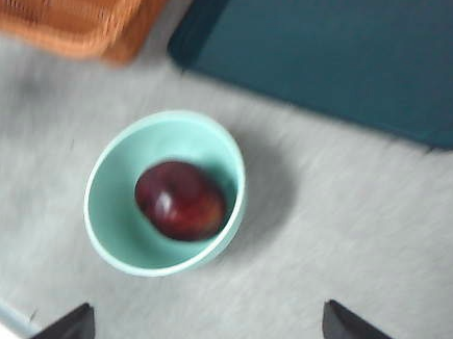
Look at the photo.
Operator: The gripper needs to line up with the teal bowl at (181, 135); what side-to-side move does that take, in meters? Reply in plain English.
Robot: Something like 0.020 meters left.
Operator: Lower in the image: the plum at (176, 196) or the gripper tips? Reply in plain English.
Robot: The gripper tips are lower in the image.
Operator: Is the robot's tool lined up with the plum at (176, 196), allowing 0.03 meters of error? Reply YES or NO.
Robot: NO
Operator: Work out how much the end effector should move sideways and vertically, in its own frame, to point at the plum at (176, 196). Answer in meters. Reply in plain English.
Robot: Shift 0.021 meters left and 0.037 meters down.
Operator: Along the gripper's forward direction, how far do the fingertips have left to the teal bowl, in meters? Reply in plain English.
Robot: Roughly 0.243 meters ahead of the tips.
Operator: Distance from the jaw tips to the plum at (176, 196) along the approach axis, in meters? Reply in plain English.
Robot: That'd be 0.193 meters.
